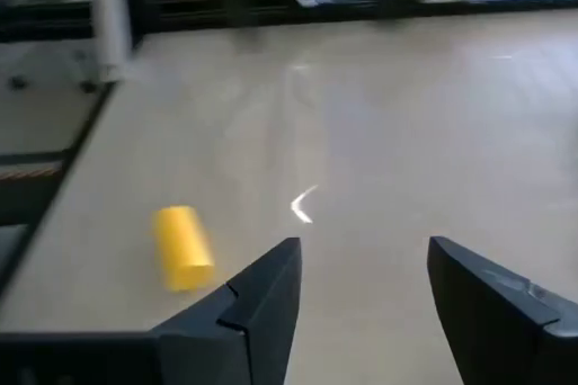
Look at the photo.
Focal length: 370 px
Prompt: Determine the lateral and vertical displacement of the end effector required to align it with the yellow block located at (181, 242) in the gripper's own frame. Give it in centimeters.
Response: 12.7 cm left and 7.2 cm down

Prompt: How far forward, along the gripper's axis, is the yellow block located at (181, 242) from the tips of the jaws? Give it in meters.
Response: about 0.143 m

